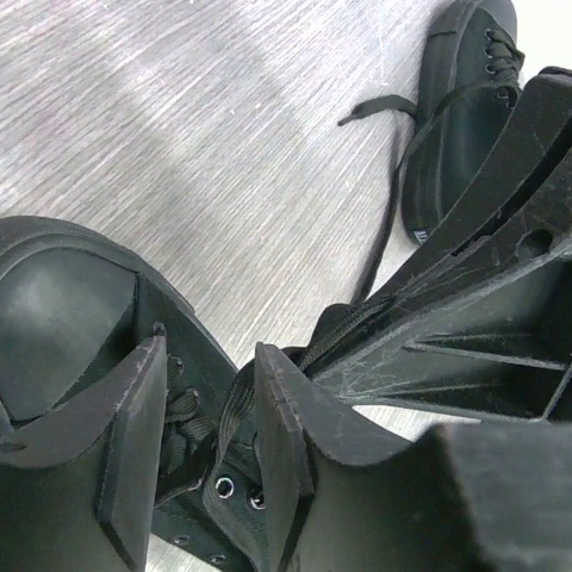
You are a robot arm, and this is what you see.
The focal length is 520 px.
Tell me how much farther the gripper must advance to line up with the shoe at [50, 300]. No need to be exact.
About 20 millimetres
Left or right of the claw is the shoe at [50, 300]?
Left
